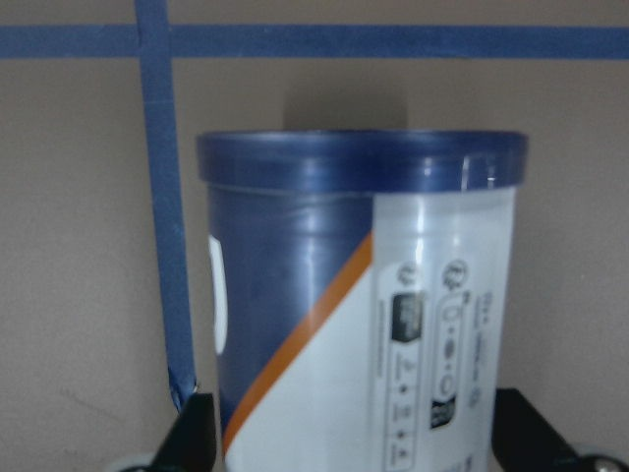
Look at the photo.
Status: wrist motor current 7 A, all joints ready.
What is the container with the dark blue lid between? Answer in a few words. Your gripper's fingers
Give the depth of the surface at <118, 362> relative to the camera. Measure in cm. Approximately 16.8 centimetres.
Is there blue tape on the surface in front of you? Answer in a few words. Yes, there is.
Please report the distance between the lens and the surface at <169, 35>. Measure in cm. It's roughly 14.3 centimetres from the lens.
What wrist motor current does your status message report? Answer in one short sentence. The wrist motor current is 7 A.
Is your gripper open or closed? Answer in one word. Open
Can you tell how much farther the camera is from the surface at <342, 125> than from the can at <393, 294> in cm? The gap is 6.3 centimetres.
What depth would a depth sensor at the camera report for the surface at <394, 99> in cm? The surface at <394, 99> sits about 14.8 centimetres away.
